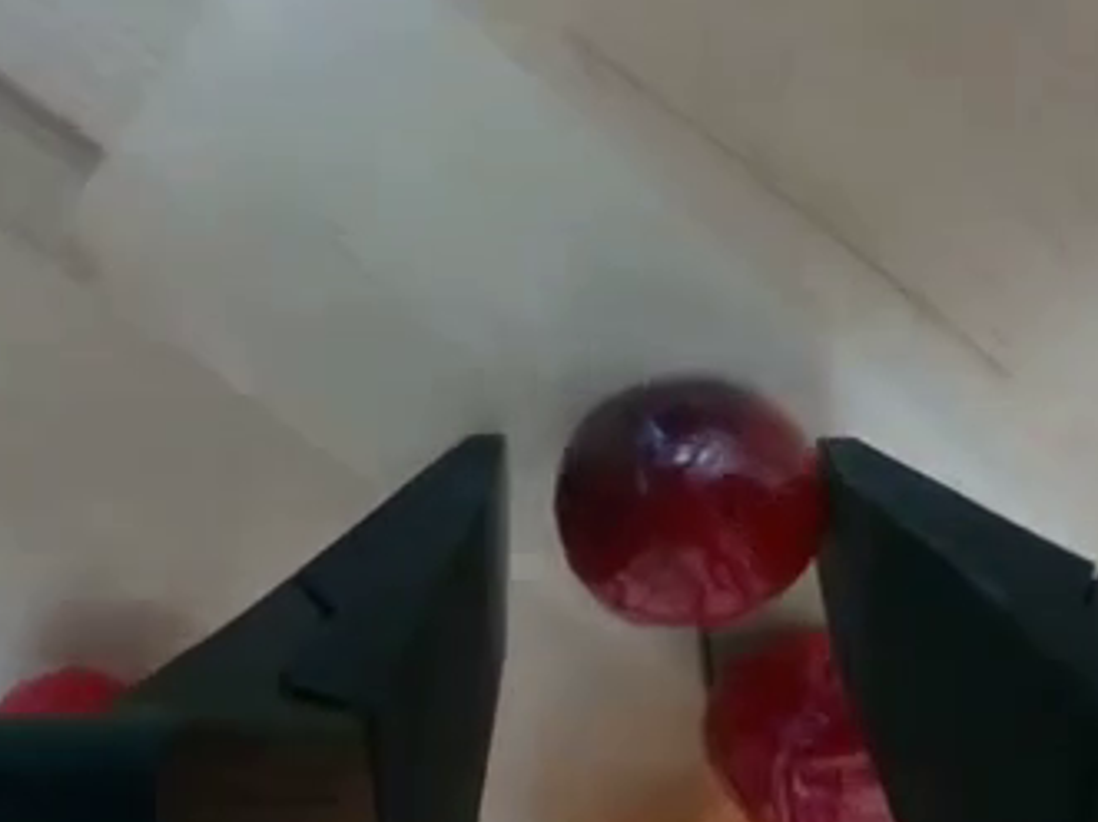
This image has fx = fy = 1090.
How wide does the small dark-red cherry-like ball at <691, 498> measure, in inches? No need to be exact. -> approximately 1 inch
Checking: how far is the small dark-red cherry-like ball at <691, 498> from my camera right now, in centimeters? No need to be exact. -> approximately 10 centimeters
